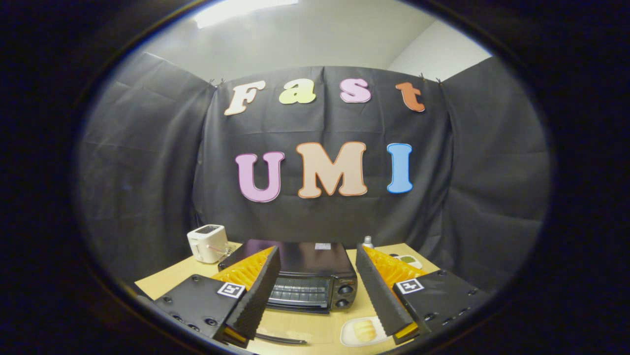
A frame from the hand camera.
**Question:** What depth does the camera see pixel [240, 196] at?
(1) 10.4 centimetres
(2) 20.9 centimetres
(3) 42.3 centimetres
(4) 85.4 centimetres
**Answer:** 4

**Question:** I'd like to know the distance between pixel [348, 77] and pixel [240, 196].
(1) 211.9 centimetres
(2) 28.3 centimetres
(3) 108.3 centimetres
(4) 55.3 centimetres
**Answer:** 3

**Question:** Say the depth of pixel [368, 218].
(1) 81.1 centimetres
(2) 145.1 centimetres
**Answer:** 1

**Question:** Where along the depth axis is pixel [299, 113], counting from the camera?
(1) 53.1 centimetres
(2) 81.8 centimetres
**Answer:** 2

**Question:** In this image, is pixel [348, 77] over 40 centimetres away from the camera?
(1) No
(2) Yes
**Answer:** 2

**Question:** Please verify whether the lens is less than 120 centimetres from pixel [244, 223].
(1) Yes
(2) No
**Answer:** 1

